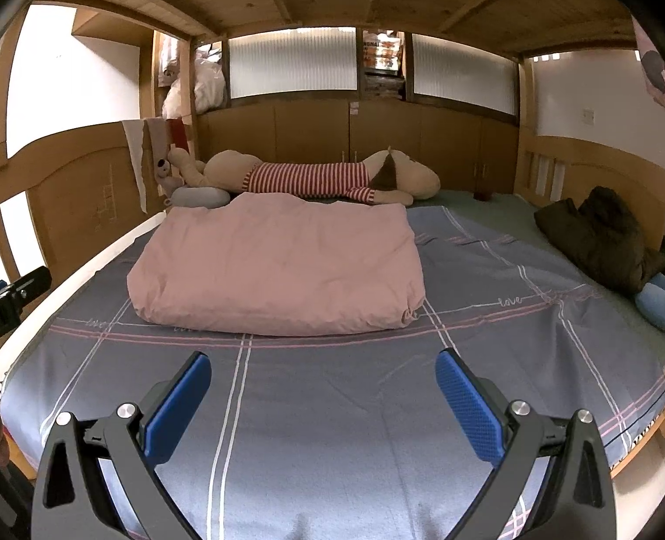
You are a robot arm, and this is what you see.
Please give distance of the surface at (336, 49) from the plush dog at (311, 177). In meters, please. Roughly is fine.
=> 0.81
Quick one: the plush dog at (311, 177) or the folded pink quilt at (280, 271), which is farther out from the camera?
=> plush dog
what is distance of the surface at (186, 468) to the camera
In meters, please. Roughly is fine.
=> 0.20
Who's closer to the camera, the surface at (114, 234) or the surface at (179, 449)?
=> surface at (179, 449)
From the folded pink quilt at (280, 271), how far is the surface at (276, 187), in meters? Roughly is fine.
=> 0.78
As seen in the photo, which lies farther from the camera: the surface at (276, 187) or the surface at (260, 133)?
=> surface at (260, 133)
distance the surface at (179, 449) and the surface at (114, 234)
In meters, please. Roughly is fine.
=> 0.83
